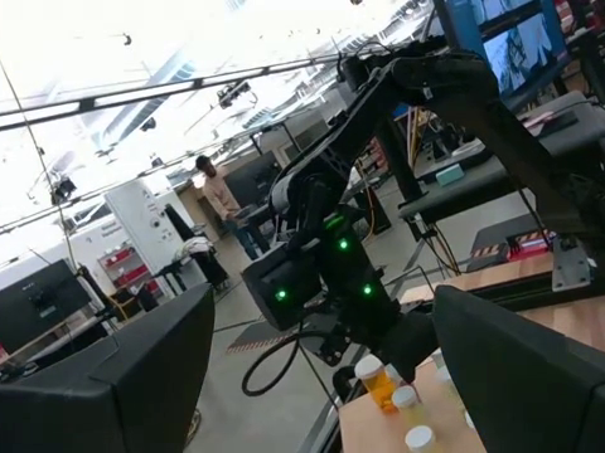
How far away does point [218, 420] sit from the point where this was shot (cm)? 268.9 centimeters
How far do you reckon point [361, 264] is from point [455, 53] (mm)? 268 millimeters
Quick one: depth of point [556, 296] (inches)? 24.3 inches
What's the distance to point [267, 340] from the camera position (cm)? 346.0 centimeters
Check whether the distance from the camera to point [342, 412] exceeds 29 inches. No
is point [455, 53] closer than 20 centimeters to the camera No
